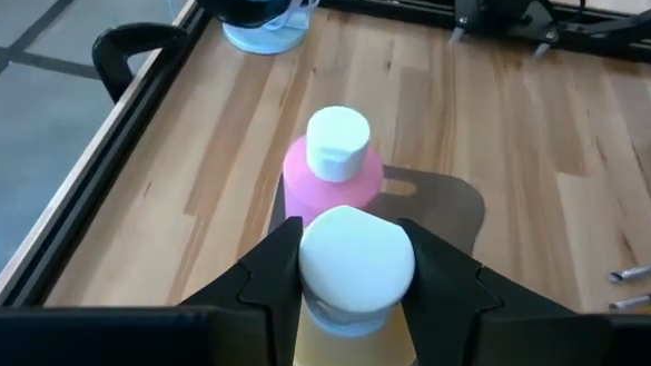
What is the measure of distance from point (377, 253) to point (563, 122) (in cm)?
41.7

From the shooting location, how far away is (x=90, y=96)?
1.484m

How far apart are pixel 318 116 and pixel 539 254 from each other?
262 millimetres

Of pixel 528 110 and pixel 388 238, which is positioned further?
pixel 528 110

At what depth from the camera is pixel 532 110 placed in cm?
41.1

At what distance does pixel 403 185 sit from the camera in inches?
10.47

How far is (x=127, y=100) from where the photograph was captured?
34.8 centimetres

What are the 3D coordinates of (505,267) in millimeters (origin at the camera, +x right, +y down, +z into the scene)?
(152, 72, 307)

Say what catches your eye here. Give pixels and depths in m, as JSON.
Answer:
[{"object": "pink bottle", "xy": [332, 175], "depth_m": 0.165}]

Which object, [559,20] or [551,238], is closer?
[551,238]

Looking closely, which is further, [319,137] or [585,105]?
[585,105]

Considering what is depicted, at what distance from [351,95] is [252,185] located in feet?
0.510

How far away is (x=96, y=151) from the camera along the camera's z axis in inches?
12.44

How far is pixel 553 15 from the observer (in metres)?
0.463

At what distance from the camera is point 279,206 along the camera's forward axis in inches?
12.42

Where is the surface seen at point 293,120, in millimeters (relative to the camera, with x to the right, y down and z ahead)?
(-34, -65, 375)

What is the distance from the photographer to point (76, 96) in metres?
1.480

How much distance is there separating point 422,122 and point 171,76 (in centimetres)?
27.8
